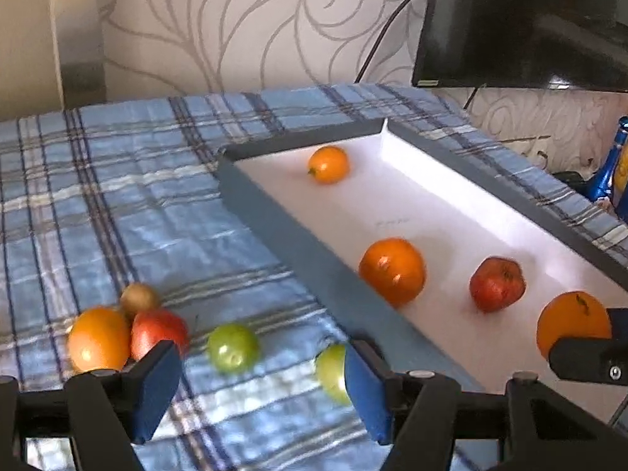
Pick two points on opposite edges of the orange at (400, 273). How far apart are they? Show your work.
Real size ≈ 3.9 cm
Edges: (370, 245), (420, 292)
Size in pixels = √((420 - 370)² + (292 - 245)²) = 69 px
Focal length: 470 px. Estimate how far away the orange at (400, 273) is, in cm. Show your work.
Distance from the camera = focal length × real size / size in pixels = 470 × 3.9 / 69 = 26.6 cm
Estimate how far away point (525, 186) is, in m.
0.424
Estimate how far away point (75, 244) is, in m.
0.304
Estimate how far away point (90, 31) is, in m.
0.456
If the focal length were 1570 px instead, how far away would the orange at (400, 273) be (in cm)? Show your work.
Distance from the camera = focal length × real size / size in pixels = 1570 × 3.9 / 69 = 88.7 cm
